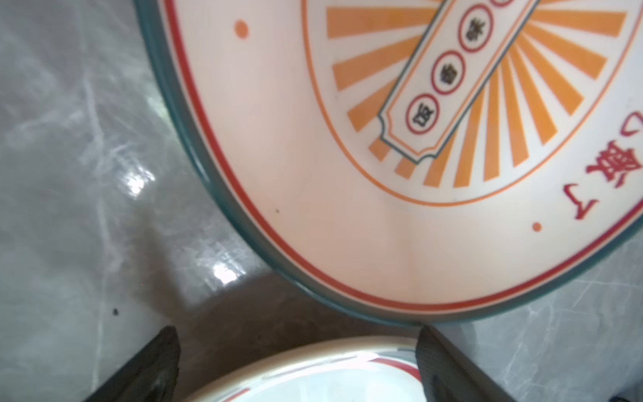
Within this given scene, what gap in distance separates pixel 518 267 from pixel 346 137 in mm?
90

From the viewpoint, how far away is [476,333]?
154mm

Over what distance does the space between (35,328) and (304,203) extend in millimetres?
104

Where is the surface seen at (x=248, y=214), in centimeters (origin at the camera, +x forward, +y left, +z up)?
(6.8, 2.0, -0.3)

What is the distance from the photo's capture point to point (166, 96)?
0.172 ft

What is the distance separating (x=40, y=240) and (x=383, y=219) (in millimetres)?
113

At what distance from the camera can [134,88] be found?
6.8 centimetres

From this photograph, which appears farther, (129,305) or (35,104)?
(129,305)

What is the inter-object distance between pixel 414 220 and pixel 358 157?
3.4 centimetres

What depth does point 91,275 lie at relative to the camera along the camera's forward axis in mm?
83

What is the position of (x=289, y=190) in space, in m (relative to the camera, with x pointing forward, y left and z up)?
(0.076, 0.010, 0.003)

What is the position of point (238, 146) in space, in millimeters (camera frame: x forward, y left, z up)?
(64, 21, 13)

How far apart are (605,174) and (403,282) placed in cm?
9.3

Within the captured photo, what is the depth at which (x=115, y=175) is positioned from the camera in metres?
0.075

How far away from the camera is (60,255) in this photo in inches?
3.08

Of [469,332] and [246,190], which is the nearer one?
[246,190]

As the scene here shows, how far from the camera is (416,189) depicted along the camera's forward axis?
0.099m

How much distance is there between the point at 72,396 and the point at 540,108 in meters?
0.209

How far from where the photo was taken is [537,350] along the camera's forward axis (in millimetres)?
178

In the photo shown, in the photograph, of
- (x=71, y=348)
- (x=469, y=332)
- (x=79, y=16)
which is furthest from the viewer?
(x=469, y=332)

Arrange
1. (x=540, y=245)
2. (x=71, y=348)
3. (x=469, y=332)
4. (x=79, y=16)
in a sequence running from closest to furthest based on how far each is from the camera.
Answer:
(x=79, y=16)
(x=71, y=348)
(x=540, y=245)
(x=469, y=332)

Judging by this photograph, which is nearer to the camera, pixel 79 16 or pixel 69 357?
pixel 79 16

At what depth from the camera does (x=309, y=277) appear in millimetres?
81
